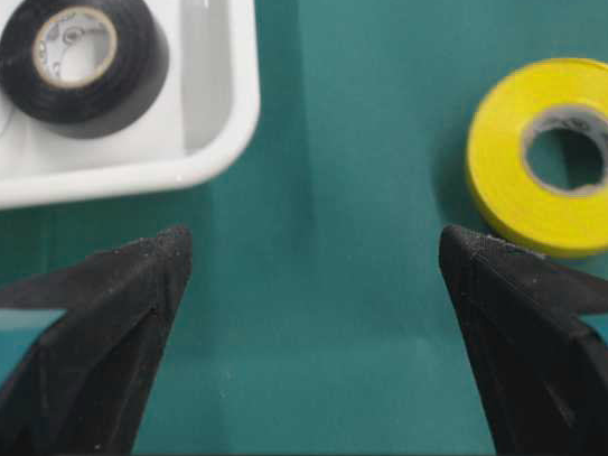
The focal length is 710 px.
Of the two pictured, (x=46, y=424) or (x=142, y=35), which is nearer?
(x=46, y=424)

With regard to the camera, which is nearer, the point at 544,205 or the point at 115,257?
the point at 115,257

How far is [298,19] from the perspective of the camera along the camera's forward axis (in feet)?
1.037

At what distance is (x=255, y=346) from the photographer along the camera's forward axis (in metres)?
0.283

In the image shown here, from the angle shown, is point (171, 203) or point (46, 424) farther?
point (171, 203)

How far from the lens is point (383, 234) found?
0.943 ft

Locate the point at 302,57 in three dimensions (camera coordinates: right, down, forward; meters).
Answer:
(0.000, -0.074, 0.311)

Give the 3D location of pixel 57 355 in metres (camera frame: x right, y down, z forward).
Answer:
(-0.034, 0.018, 0.101)

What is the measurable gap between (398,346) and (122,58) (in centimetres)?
16.3

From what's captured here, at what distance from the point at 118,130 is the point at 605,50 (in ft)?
0.678

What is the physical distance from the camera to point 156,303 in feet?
0.478

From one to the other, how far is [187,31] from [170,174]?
0.091m

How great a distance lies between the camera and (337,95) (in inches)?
12.00

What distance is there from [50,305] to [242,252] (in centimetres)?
18.4

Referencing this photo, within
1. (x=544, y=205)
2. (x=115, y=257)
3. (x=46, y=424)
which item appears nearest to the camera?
(x=46, y=424)

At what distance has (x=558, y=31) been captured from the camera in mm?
299

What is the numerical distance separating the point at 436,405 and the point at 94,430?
169 millimetres

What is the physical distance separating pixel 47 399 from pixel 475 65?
24.6 cm

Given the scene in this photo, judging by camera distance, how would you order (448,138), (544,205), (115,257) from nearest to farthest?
(115,257) < (544,205) < (448,138)

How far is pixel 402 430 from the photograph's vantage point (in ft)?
0.880

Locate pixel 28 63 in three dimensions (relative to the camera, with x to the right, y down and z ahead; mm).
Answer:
(-118, -71, 305)

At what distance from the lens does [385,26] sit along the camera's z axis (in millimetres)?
310

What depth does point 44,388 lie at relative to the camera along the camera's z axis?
3.82 inches
